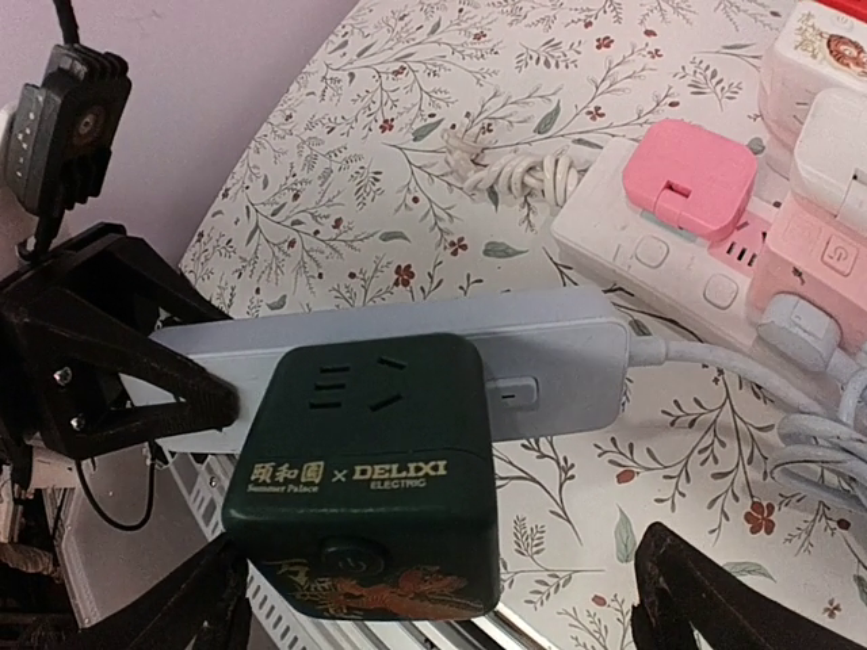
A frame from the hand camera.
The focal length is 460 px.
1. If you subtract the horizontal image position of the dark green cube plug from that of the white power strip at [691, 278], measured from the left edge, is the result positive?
yes
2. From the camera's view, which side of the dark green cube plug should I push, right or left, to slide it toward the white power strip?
left
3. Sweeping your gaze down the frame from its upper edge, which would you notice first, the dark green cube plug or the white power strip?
the white power strip
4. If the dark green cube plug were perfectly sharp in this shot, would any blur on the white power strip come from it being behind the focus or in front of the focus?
behind the focus
